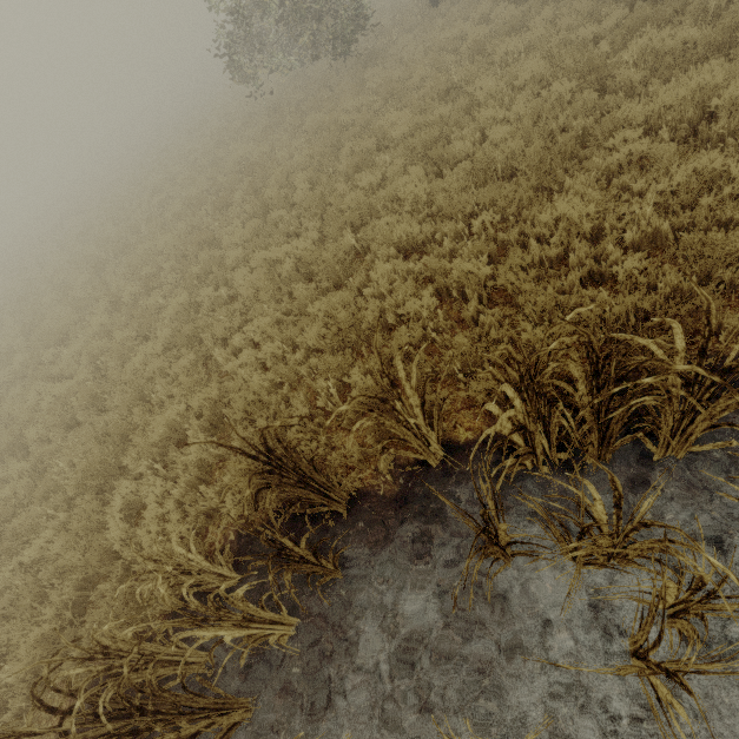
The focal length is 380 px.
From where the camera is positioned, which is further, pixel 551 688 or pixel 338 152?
pixel 338 152

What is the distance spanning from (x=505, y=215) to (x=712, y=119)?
2718 millimetres

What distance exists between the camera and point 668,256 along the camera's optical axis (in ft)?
14.4

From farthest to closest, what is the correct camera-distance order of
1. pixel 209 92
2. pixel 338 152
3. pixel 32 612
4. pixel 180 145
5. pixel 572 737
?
1. pixel 209 92
2. pixel 180 145
3. pixel 338 152
4. pixel 32 612
5. pixel 572 737

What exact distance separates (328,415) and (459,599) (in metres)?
2.73

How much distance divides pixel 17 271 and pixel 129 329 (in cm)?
2051

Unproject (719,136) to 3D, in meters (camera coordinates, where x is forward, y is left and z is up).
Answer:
(4.91, -4.50, 3.00)

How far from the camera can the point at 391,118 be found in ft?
31.0

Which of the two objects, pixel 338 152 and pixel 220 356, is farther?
pixel 338 152

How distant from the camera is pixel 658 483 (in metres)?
3.23

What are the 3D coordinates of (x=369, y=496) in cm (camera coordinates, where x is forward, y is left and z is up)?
(426, 0, -144)

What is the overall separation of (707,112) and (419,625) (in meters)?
7.47

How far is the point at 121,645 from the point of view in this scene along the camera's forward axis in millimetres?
3290

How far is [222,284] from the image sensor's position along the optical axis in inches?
347

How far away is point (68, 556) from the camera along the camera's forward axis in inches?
193

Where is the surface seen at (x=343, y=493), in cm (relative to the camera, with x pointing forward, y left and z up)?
(422, 29, -139)

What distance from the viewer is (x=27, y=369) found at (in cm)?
1067

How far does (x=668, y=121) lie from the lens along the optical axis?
539 cm

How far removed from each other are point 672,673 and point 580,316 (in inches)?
136

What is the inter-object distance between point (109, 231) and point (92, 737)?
1950cm

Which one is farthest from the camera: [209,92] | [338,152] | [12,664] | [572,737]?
[209,92]

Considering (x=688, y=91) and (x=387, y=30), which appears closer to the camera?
(x=688, y=91)

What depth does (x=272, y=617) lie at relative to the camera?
3.48 m
